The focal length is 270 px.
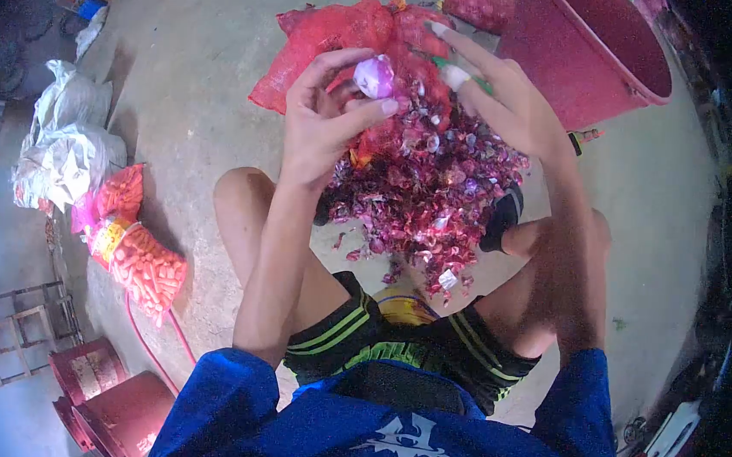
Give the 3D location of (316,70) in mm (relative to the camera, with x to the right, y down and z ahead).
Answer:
(-41, -144, 206)

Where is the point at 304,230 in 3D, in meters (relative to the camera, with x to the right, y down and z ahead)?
(-0.066, 0.002, 0.283)

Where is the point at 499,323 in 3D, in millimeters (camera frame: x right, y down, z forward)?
(208, 143, 353)

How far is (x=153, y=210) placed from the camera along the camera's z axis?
114.4cm

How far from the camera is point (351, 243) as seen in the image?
827 mm

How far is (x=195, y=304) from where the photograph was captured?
0.90m

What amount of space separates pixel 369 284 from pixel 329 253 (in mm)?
161

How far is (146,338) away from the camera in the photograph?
0.98 meters

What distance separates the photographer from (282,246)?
0.27m

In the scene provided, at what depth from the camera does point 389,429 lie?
23.9 cm

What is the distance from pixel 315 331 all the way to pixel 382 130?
503mm

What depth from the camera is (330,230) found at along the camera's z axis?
82.4cm

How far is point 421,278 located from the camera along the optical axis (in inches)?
31.70

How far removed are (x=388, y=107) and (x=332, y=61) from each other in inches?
2.53

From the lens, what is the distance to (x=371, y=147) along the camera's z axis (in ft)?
2.24

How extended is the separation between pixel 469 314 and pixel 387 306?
24.3 centimetres
